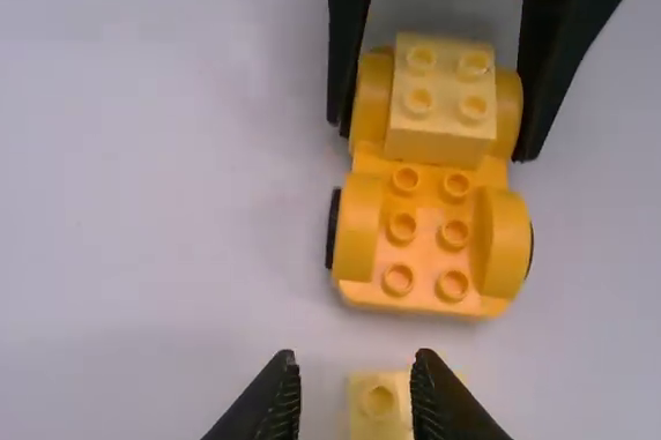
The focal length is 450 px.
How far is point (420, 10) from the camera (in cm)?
20.1
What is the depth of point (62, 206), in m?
0.157
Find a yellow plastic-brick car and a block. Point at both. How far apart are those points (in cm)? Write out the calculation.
Yellow plastic-brick car: at (430, 236), depth ~ 13.9 cm
Block: at (443, 92), depth ~ 13.6 cm
Gap in the image plane ~ 4.4 cm
Depth gap = 13.9 - 13.6 = 0.3 cm
Straight-line distance = sqrt(gap in the image plane**2 + depth gap**2) = sqrt(4.4**2 + 0.3**2) = 4.4 cm
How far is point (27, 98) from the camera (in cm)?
17.2
